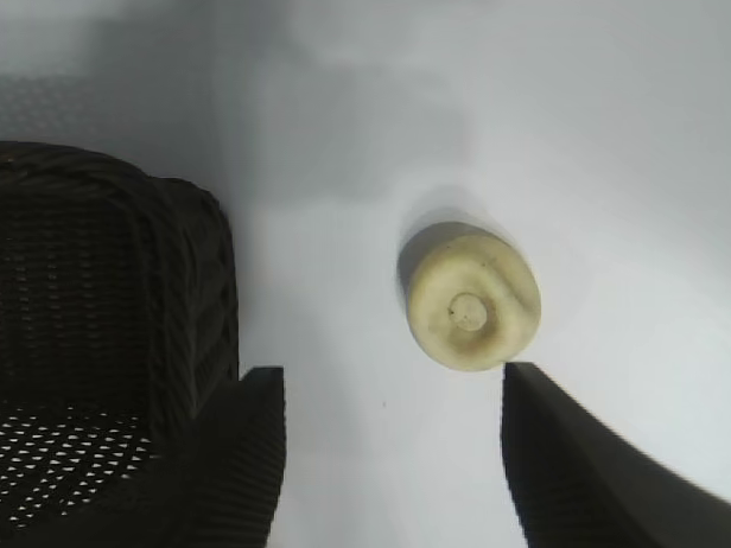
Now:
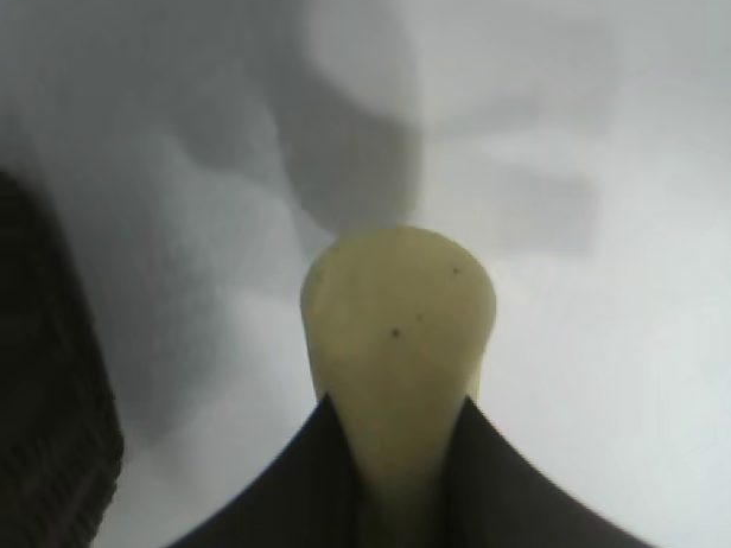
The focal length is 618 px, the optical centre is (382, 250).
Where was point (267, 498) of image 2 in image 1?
on the gripper
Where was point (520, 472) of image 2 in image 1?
on the gripper
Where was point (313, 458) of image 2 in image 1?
on the gripper
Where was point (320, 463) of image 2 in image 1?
on the gripper
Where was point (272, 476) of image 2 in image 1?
on the gripper
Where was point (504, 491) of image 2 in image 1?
on the gripper
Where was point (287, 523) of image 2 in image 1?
on the gripper
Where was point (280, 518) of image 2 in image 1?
on the gripper
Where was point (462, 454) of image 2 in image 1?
on the gripper
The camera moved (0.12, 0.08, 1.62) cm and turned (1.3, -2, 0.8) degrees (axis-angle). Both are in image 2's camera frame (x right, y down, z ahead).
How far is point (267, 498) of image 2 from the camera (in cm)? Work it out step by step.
Same point in image 1: it moves with the camera, so can't triangulate
Depth ≈ 7.6 cm
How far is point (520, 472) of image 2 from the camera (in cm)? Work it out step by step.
Same point in image 1: it moves with the camera, so can't triangulate
Depth ≈ 8.2 cm
